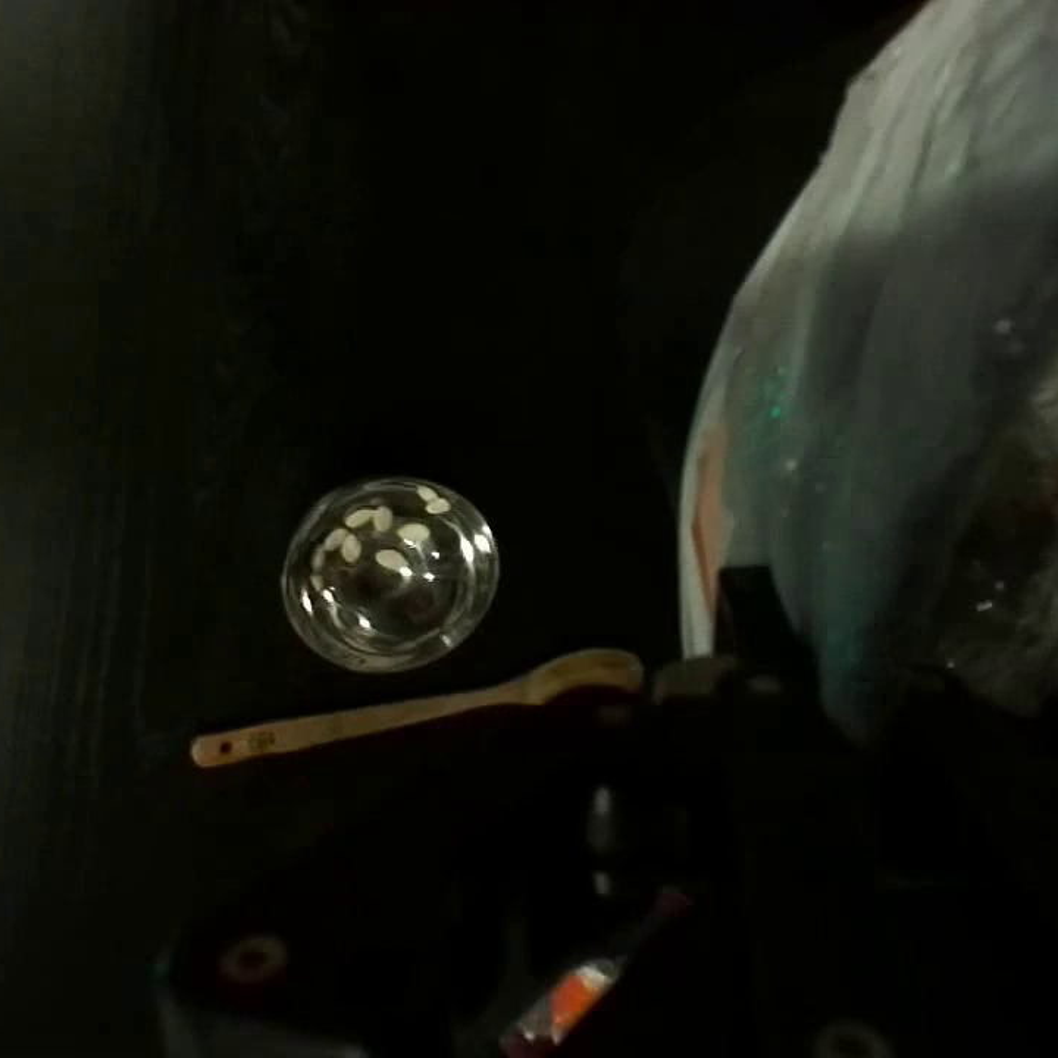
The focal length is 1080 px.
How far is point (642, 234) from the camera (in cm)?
67.8
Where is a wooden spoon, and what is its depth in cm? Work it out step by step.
Location: (271, 736)
Edge pixels: (191, 746), (641, 665)
Span in pixels = sqrt((641 - 191)^2 + (746 - 665)^2) = 457 px
Actual span ≈ 31.2 cm
Depth = focal length * actual span / span in pixels = 1080 * 31.2 / 457 = 73.7 cm
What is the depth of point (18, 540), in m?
0.607
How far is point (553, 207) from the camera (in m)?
0.652
